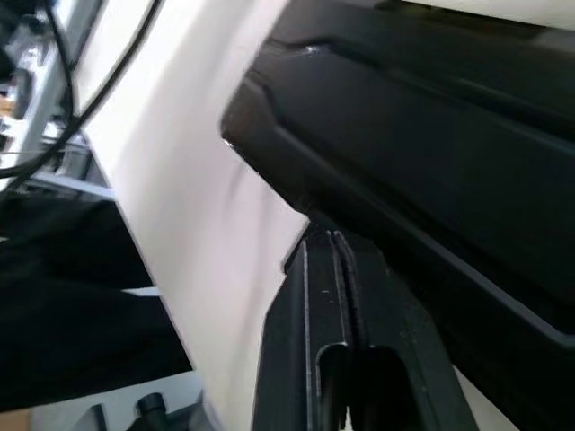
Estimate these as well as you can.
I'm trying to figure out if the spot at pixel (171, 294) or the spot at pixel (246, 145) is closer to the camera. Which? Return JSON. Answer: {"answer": "spot at pixel (246, 145)"}
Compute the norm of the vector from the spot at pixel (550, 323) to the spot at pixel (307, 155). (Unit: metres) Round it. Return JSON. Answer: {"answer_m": 0.07}
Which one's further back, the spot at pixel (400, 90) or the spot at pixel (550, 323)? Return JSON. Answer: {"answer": "spot at pixel (400, 90)"}
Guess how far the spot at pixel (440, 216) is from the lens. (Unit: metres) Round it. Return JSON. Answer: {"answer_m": 0.08}
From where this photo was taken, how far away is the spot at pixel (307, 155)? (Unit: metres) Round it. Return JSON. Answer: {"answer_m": 0.10}
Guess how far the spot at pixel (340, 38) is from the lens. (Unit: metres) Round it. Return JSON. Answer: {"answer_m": 0.10}
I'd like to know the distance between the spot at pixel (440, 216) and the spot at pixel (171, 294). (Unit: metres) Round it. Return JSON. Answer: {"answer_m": 0.17}
